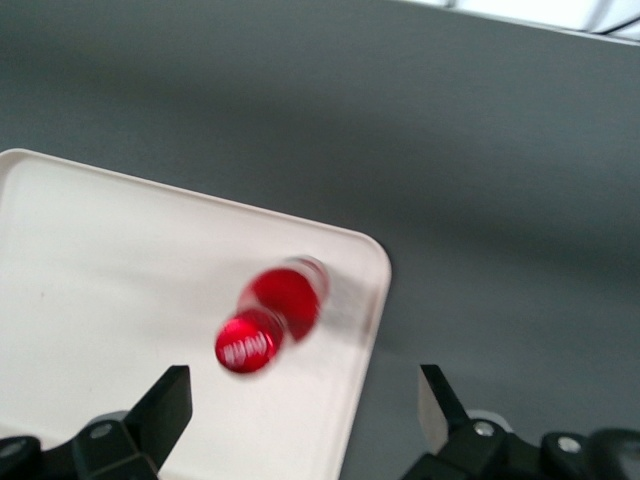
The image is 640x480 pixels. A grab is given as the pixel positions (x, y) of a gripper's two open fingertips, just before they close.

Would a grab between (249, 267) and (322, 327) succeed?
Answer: No

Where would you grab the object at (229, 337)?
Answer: [[221, 302], [294, 361]]

